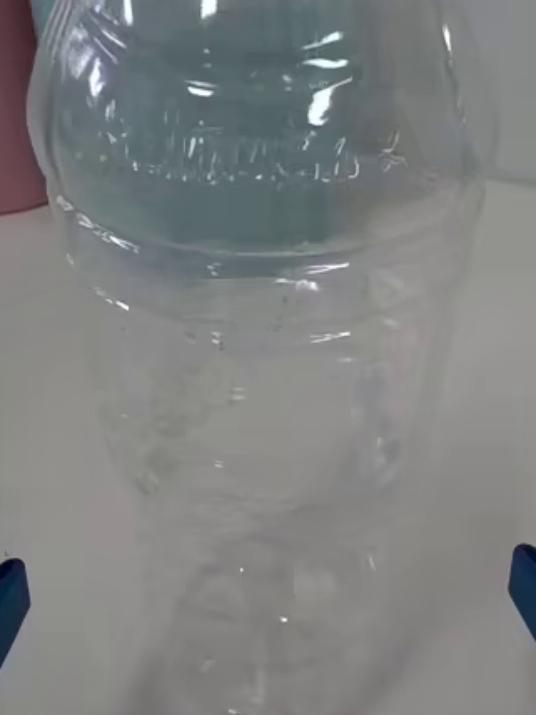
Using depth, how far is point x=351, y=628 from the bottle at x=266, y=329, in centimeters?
around 12.9 centimeters
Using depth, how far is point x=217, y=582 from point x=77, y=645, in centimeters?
around 4.5 centimeters
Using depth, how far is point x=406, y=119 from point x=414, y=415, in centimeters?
around 21.0 centimeters
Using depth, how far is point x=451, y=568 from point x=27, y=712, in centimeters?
around 13.1 centimeters
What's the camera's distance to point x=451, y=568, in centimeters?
around 20.6 centimeters
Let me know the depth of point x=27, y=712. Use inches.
around 6.8 inches
